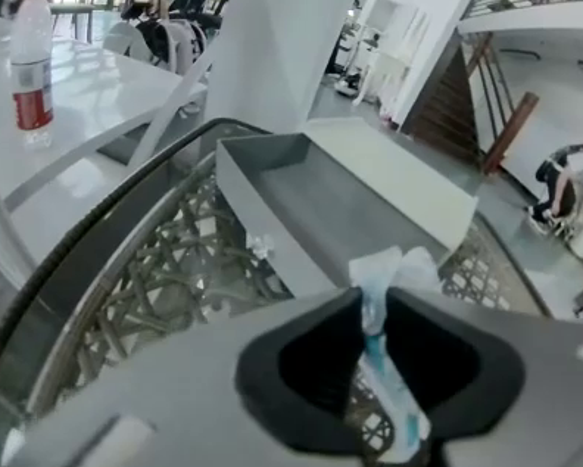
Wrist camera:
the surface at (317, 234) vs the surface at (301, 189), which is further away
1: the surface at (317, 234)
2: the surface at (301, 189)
2: the surface at (301, 189)
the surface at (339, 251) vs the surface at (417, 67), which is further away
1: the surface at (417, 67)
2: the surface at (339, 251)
1: the surface at (417, 67)
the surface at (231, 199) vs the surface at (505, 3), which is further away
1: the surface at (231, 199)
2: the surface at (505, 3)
2: the surface at (505, 3)
